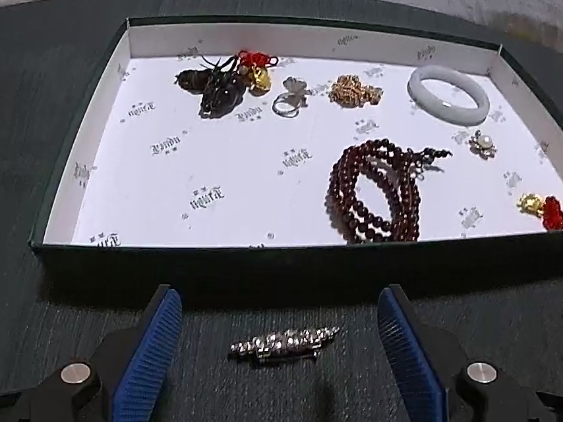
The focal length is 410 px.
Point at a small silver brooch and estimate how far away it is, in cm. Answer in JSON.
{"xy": [284, 344], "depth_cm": 15.6}
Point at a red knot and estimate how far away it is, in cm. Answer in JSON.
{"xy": [555, 214], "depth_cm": 21.7}
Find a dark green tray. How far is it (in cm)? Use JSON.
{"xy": [347, 259], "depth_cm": 16.1}
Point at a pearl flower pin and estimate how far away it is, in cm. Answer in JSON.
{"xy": [483, 145], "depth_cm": 25.9}
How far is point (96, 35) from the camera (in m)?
0.338
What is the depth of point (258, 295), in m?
0.176
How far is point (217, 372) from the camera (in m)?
0.150
